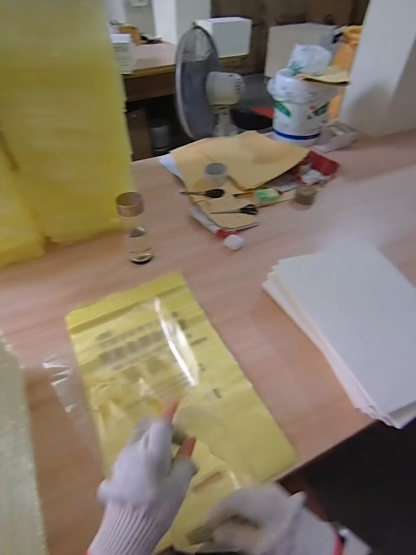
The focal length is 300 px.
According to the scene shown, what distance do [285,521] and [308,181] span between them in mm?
1044

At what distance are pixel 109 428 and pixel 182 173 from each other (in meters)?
0.96

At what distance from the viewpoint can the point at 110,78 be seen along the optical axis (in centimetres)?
66.7

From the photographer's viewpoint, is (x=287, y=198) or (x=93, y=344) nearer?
(x=93, y=344)

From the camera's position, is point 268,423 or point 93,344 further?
point 93,344

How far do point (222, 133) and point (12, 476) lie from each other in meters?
1.46

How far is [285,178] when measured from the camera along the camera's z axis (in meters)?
1.13

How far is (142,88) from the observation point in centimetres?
249.3

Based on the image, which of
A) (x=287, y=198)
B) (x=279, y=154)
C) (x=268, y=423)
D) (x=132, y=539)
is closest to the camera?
(x=132, y=539)

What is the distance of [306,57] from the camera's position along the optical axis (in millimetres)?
1159

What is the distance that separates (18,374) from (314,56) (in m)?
1.41

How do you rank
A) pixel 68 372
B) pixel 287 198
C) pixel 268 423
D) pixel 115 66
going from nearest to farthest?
1. pixel 268 423
2. pixel 68 372
3. pixel 115 66
4. pixel 287 198

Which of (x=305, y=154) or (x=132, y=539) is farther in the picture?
(x=305, y=154)

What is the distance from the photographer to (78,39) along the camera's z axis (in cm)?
59.4

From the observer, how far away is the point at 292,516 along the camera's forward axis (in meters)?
0.34

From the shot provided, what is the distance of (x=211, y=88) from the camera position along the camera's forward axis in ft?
4.30

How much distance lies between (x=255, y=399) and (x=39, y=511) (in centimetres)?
38.3

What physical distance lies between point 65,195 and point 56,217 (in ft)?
0.22

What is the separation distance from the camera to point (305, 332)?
63.9 centimetres

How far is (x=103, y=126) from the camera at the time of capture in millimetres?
721

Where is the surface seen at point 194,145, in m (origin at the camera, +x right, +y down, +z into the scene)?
(-0.059, -0.589, 1.351)

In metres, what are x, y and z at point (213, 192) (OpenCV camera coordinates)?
(0.018, -0.300, 1.067)

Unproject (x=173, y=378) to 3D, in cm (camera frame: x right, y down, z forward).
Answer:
(-6.8, 19.7, 59.2)
